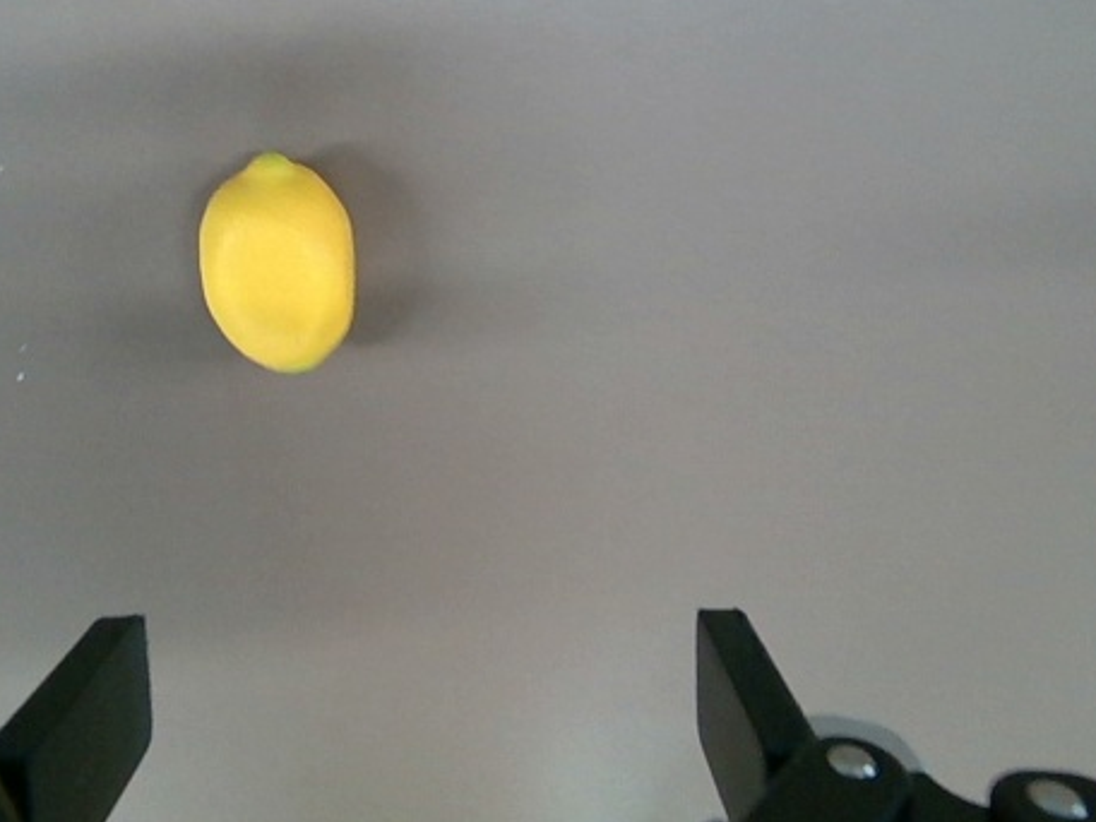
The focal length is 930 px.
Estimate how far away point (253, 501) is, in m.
0.453
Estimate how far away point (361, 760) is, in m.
0.509
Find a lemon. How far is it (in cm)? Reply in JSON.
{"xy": [280, 260], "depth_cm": 36.5}
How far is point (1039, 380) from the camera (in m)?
0.439
